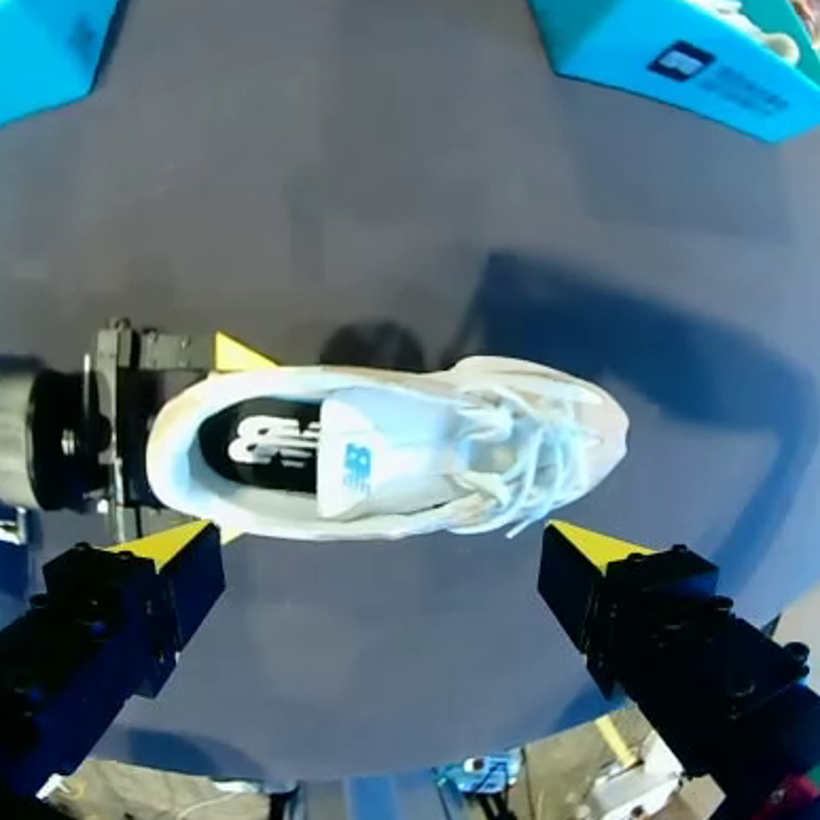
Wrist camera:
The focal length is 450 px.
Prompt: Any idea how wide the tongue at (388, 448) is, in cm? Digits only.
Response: 6.6

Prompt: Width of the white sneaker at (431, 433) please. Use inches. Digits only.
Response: 3.1

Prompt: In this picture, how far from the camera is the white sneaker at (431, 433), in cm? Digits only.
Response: 20.9

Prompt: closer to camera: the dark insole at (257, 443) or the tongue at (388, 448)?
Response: tongue

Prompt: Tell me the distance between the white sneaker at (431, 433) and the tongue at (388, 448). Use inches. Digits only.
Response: 0.8

